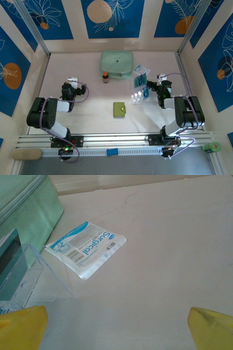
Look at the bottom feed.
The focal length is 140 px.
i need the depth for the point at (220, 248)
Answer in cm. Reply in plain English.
Relative to the camera, the point at (220, 248) sits at a depth of 20.6 cm.
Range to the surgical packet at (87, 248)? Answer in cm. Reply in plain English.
The depth of the surgical packet at (87, 248) is 24.1 cm.
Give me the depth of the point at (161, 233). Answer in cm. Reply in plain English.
The distance between the lens and the point at (161, 233) is 24.2 cm.
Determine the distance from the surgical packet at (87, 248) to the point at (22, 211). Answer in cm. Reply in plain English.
The straight-line distance between the surgical packet at (87, 248) and the point at (22, 211) is 11.0 cm.
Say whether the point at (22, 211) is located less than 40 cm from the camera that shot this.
Yes.
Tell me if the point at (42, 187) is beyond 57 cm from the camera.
No.
